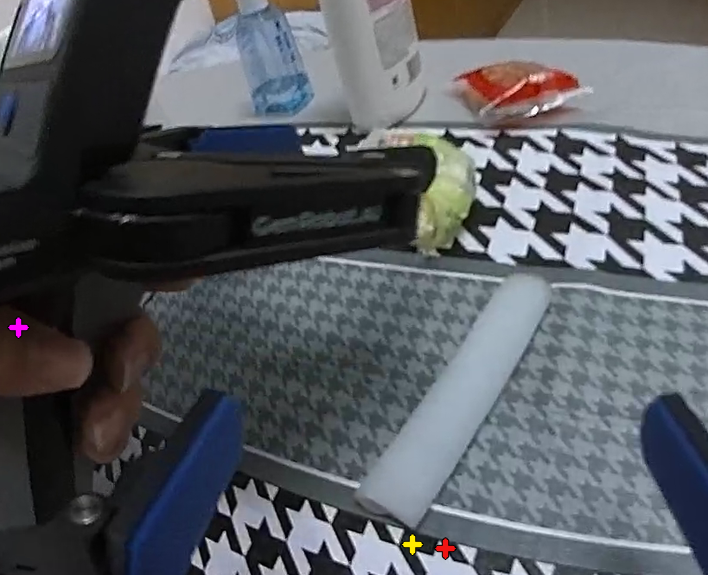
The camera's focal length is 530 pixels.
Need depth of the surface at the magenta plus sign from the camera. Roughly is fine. Roughly 103 millimetres from the viewpoint.
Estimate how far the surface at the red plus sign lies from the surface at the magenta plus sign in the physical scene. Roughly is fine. 135 millimetres
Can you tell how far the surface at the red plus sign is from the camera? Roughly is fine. Approximately 151 millimetres.
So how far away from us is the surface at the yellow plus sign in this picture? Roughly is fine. 155 millimetres.
